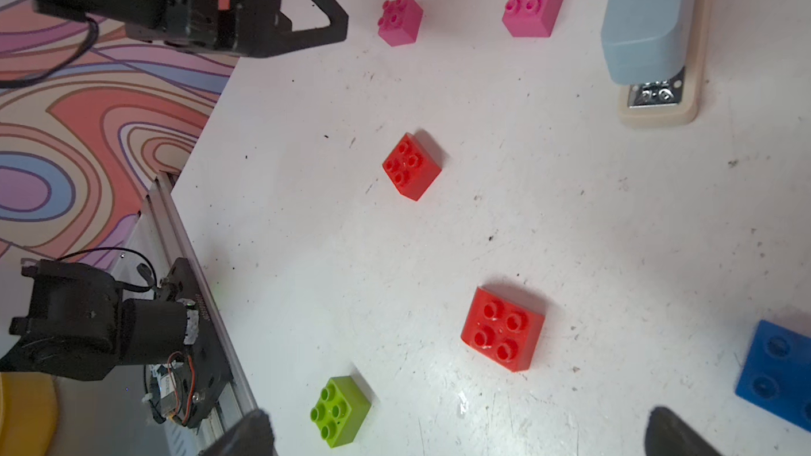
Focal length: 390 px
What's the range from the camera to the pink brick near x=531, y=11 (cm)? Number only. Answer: 26.7
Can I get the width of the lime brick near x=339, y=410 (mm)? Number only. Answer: 37
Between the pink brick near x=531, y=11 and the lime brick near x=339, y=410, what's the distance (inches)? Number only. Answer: 11.5
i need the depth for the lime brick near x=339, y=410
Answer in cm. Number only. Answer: 27.0
